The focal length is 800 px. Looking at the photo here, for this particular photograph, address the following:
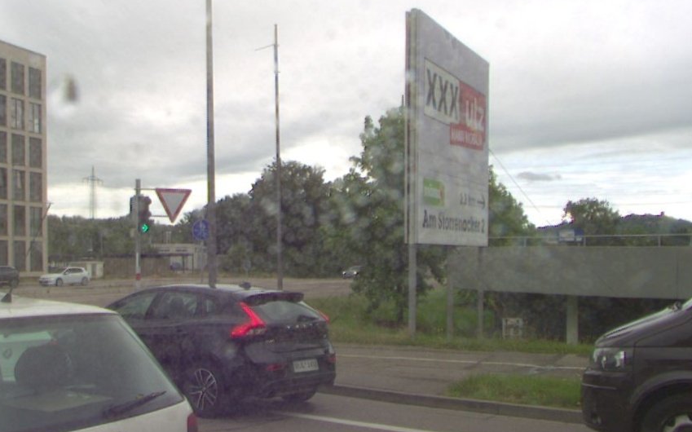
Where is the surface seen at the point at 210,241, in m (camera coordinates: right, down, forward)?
(-3.30, 0.59, 19.29)

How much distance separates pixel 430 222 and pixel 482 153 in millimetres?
3962

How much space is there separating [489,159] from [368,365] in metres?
8.97

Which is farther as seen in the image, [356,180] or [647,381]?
[356,180]

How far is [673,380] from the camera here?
6.52 meters

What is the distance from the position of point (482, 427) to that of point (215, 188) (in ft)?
39.8

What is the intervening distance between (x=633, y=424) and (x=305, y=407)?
3950 mm

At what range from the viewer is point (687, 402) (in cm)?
646

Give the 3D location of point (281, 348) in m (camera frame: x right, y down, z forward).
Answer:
(-0.70, 1.38, 8.61)

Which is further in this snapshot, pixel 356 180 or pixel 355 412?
pixel 356 180

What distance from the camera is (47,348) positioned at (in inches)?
125

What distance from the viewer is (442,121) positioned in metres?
16.8

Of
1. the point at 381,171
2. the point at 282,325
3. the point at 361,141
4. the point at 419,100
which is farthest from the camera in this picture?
the point at 361,141

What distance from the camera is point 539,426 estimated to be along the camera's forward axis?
28.8 feet

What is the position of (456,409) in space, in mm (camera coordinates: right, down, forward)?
(1269, 2193, 9651)

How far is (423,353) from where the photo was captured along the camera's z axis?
45.8 feet

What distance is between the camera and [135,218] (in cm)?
1731

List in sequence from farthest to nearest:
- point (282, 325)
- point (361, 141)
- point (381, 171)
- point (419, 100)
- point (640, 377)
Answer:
point (361, 141)
point (381, 171)
point (419, 100)
point (282, 325)
point (640, 377)

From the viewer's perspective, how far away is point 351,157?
112ft

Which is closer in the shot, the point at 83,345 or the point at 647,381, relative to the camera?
the point at 83,345

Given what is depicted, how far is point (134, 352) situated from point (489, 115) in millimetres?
17456

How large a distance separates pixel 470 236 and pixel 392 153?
13334mm

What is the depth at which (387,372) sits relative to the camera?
455 inches
